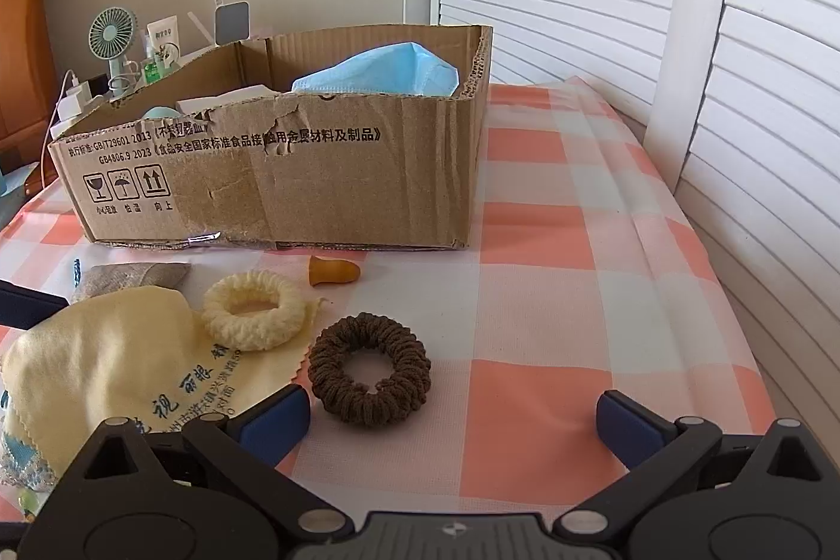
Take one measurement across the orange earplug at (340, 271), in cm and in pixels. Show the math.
Physical size ≈ 2.4 cm
Opposite edges: (307, 271), (360, 271)
Apparent size = 360 - 307 = 53 px
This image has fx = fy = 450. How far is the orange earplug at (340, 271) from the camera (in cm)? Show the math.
Depth = focal length * physical size / apparent size = 450 * 2.4 / 53 = 20.4 cm
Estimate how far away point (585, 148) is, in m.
0.31
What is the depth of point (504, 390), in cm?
15.7
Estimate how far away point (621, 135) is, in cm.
33.9
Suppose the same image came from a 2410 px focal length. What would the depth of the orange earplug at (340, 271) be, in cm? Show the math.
Depth = focal length * physical size / apparent size = 2410 * 2.4 / 53 = 109.1 cm
